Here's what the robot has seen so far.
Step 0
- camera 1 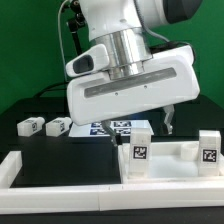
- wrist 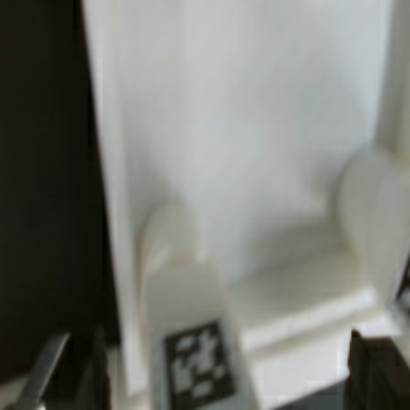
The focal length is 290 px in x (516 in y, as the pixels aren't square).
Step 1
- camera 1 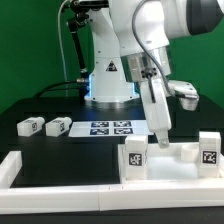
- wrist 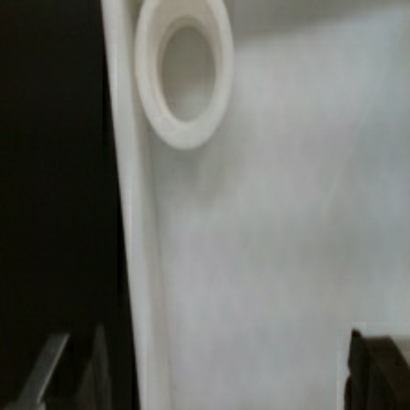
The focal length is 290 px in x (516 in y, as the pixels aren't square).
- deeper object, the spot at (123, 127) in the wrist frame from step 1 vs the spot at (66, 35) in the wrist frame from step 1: The spot at (66, 35) in the wrist frame from step 1
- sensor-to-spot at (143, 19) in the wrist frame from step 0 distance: 12.6 cm
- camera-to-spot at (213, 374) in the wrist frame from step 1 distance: 13.2 cm
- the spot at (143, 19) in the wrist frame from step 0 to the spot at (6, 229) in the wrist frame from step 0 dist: 8.7 cm
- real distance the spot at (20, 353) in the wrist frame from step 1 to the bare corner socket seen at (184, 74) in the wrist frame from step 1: 10.2 cm
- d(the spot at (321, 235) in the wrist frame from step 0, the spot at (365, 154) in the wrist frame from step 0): 3.6 cm
